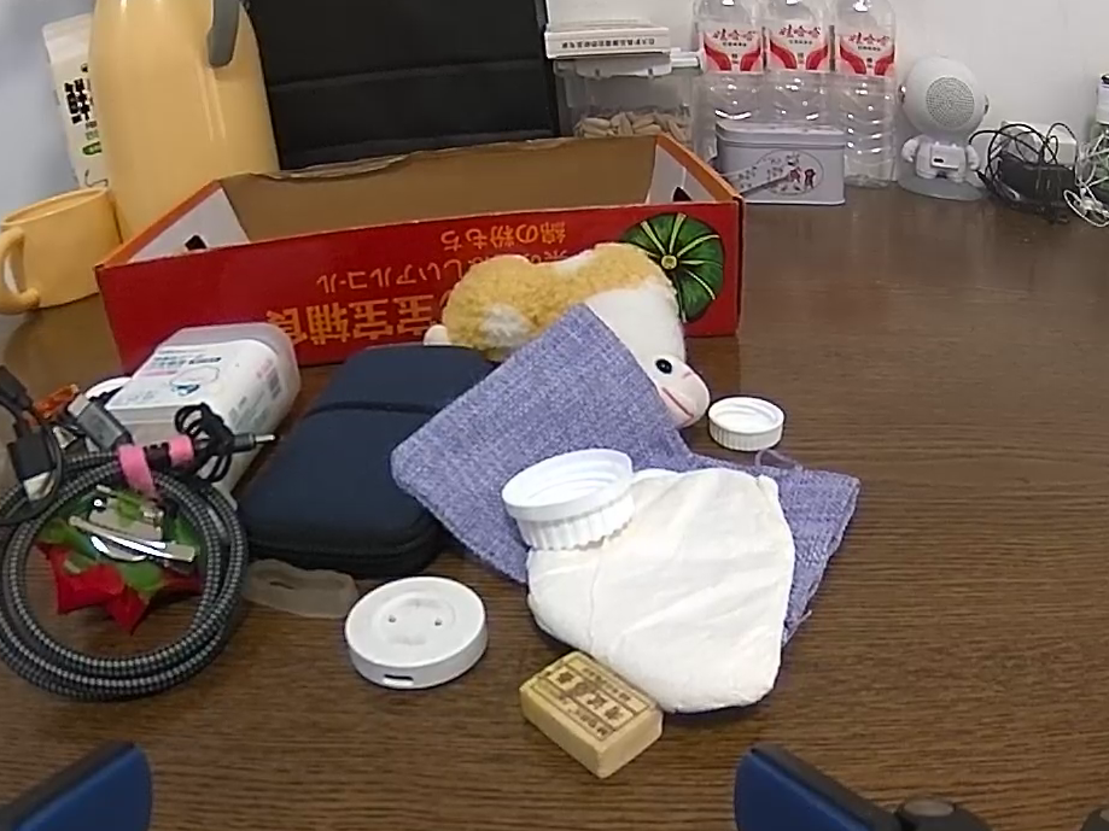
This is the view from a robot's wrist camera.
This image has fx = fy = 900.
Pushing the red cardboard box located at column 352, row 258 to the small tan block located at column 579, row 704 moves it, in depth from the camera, closer
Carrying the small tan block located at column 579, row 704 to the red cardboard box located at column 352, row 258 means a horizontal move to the left in the frame.
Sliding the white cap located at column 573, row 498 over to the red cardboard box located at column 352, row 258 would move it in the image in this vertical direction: up.
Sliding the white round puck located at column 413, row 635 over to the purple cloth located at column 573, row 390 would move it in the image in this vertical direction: up.
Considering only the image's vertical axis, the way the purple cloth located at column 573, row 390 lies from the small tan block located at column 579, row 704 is up.
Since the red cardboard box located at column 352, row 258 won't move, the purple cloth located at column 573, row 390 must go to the left in the image to meet it.
